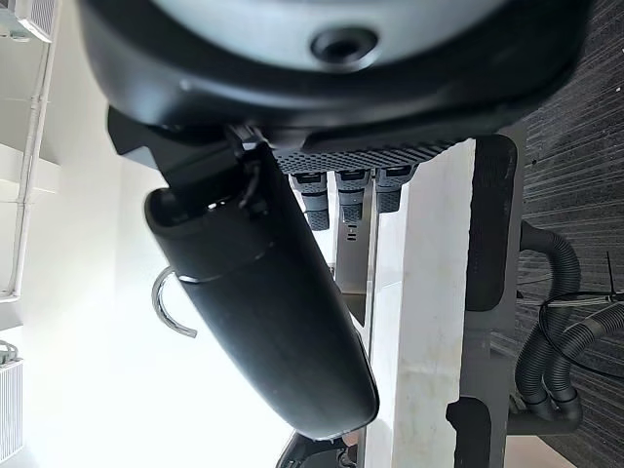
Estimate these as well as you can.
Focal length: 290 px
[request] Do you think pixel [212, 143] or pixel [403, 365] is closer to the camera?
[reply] pixel [212, 143]
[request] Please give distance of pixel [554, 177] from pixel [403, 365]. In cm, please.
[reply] 111.0
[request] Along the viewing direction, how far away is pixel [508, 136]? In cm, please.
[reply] 40.0
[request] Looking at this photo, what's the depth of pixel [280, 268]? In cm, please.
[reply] 5.5
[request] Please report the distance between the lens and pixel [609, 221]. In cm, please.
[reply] 81.3
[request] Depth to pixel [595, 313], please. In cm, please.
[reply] 52.4
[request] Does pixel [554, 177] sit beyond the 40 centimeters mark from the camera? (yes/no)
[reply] yes
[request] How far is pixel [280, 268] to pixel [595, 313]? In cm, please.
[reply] 71.0
